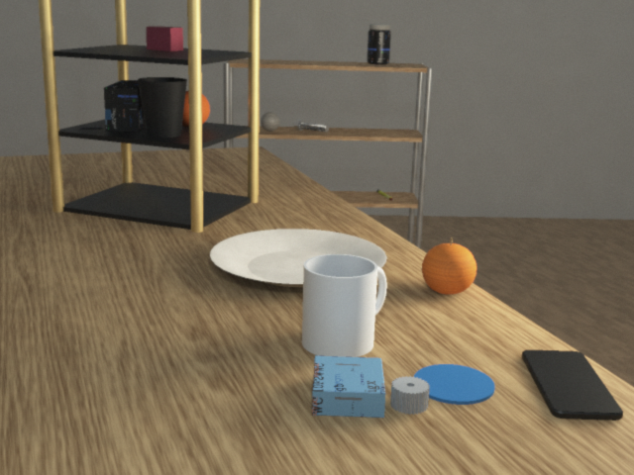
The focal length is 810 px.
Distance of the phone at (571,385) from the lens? about 2.9 feet
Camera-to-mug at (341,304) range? about 3.0 feet
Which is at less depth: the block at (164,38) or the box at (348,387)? the box
